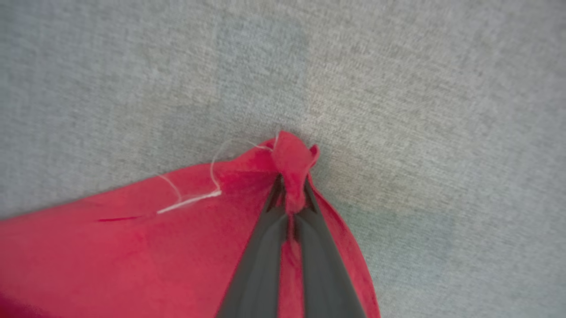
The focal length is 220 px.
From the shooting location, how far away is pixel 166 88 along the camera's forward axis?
0.068m

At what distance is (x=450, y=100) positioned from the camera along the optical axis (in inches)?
2.83

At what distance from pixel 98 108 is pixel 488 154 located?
0.139 metres

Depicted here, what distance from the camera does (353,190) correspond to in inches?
3.20

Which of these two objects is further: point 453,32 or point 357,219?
point 357,219

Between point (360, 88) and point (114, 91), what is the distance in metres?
0.079

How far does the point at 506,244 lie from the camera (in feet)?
0.303

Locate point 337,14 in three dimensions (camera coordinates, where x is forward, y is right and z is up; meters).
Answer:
(0.063, 0.016, 0.043)

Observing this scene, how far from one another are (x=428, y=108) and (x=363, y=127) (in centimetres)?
2.3

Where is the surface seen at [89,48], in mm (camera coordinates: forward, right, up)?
(64, -59, 34)

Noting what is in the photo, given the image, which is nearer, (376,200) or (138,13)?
(138,13)

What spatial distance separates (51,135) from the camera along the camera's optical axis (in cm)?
7.2

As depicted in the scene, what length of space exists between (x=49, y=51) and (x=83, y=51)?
12 millimetres

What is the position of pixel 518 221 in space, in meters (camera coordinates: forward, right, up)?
(0.089, 0.102, -0.027)

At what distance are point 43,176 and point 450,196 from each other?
0.515 feet

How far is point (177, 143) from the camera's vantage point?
0.074 meters

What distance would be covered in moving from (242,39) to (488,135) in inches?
3.62

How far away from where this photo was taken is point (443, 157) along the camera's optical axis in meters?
0.078

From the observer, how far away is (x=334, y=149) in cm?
7.6

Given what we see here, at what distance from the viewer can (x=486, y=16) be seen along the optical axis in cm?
6.4
